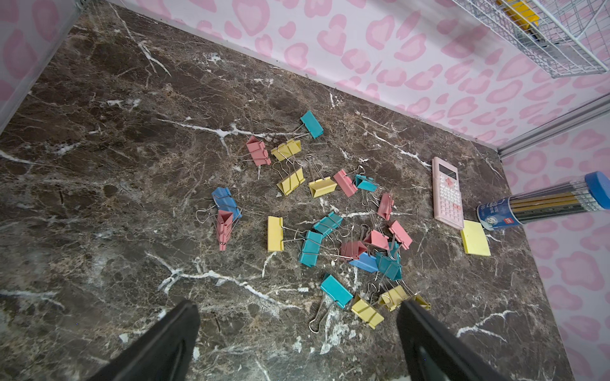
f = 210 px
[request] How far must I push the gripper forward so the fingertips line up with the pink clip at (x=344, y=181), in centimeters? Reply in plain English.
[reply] Counting only the direction the gripper points, the pink clip at (x=344, y=181) is ahead of the jaw tips by 32.2 centimeters.
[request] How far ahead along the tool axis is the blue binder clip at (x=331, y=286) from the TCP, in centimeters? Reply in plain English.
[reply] In the pointing direction, the distance still to close between the jaws and the blue binder clip at (x=331, y=286) is 18.2 centimeters.
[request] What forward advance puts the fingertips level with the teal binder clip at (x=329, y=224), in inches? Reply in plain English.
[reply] The teal binder clip at (x=329, y=224) lies ahead of the gripper tips, along the gripper axis, by 9.9 inches.
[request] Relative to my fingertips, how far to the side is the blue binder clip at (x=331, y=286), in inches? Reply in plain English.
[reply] The side offset from the fingertips to the blue binder clip at (x=331, y=286) works out to 2.2 inches to the right.
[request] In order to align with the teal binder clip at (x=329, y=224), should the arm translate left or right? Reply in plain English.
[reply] Relative to the gripper, the teal binder clip at (x=329, y=224) is on the right.
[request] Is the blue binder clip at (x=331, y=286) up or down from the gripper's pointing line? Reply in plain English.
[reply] In the end effector's frame, pointing straight at the blue binder clip at (x=331, y=286) requires the gripper to move down.
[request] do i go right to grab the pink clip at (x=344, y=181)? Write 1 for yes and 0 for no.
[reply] 1
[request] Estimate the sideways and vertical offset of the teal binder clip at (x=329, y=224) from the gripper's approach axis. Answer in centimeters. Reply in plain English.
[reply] The alignment correction needed for the teal binder clip at (x=329, y=224) in the tool frame is 5.6 centimeters to the right and 13.5 centimeters down.
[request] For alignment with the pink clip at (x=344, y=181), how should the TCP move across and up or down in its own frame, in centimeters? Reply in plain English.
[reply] The alignment correction needed for the pink clip at (x=344, y=181) in the gripper frame is 9.1 centimeters to the right and 8.9 centimeters down.
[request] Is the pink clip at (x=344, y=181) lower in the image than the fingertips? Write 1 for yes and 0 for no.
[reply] 0.
